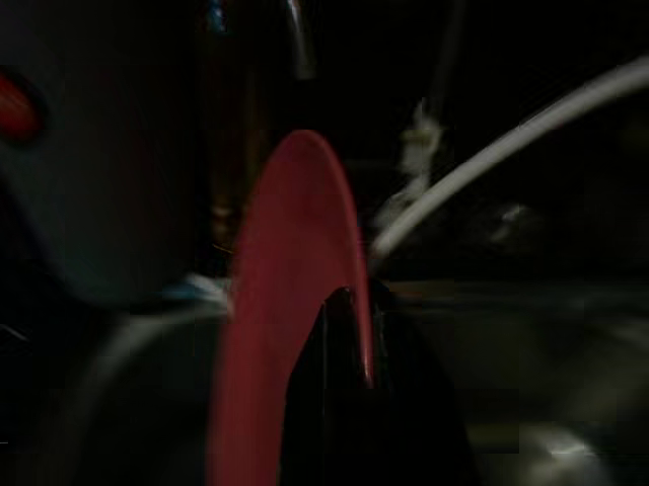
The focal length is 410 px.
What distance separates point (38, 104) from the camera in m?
0.215

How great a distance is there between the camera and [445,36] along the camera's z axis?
320mm

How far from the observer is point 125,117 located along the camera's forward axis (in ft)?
0.780

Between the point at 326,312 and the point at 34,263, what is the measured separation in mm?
310

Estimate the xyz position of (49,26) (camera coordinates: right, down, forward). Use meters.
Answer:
(-0.134, -0.101, 0.198)

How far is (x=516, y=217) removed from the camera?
1.390 ft

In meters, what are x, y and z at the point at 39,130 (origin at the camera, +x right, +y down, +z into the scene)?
(-0.156, -0.057, 0.223)

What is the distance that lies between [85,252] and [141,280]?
0.045 m

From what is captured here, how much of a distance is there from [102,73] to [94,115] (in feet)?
0.079

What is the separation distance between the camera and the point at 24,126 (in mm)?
220

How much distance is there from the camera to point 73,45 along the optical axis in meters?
0.206

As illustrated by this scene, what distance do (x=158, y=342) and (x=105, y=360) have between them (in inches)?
1.47

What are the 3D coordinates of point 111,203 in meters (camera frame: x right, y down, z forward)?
(-0.137, -0.020, 0.262)

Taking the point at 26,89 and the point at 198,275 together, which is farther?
the point at 198,275

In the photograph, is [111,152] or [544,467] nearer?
[111,152]

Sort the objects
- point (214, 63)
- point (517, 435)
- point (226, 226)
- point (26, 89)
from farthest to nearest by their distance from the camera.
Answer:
1. point (517, 435)
2. point (226, 226)
3. point (214, 63)
4. point (26, 89)

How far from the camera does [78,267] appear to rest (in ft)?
0.936

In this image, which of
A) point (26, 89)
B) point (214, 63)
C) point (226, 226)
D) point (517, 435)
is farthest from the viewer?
point (517, 435)

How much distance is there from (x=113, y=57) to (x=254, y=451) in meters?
0.216

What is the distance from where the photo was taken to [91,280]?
0.963 feet

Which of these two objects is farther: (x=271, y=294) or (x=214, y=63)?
(x=214, y=63)

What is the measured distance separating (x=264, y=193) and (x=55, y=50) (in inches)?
4.93

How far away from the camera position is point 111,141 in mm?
240
